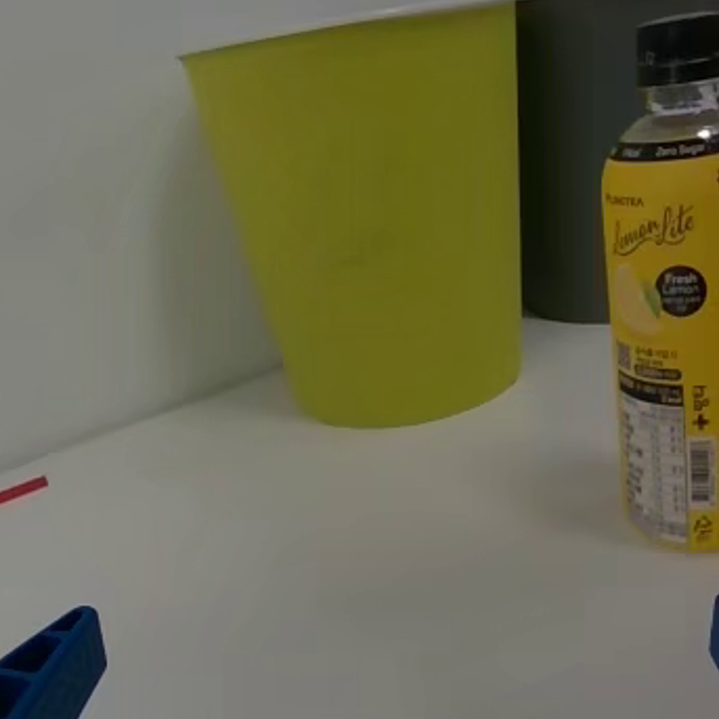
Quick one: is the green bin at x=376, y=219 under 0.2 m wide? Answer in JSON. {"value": true}
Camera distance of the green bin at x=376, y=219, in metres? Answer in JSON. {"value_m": 0.448}
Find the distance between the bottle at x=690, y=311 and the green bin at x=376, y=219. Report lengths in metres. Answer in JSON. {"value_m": 0.202}
